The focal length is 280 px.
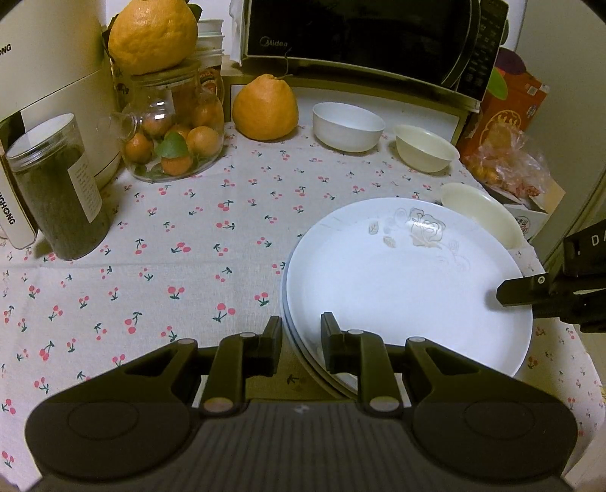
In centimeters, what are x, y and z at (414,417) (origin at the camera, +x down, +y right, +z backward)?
(3.6, 2.6, -5.2)

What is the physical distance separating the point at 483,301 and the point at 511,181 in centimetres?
58.5

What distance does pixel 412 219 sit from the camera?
22.0 cm

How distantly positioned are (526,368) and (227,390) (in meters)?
0.259

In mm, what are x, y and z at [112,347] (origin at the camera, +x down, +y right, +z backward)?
(63, -130, -156)

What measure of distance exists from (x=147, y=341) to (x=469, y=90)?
1.935 ft

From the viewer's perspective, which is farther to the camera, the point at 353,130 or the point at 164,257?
the point at 353,130

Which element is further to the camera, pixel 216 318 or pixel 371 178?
pixel 371 178

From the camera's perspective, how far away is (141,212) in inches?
9.68

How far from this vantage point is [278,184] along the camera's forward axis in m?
0.302

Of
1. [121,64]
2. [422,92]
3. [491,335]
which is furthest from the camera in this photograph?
[422,92]

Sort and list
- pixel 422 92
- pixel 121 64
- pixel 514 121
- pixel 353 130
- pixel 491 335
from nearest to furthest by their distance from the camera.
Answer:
pixel 491 335
pixel 121 64
pixel 353 130
pixel 422 92
pixel 514 121

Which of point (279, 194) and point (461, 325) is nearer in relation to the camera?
point (461, 325)

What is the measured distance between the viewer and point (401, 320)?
0.604 ft

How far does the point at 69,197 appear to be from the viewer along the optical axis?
16.6 cm

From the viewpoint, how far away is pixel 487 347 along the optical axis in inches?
5.95

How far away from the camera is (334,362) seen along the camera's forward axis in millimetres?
99

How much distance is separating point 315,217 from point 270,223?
0.045 m

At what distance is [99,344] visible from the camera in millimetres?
155

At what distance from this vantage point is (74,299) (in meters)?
0.173

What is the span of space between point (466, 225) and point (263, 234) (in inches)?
6.99

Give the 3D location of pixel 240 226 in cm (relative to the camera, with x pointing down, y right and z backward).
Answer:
(-2.7, -5.4, -24.8)

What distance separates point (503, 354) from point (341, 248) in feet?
0.461
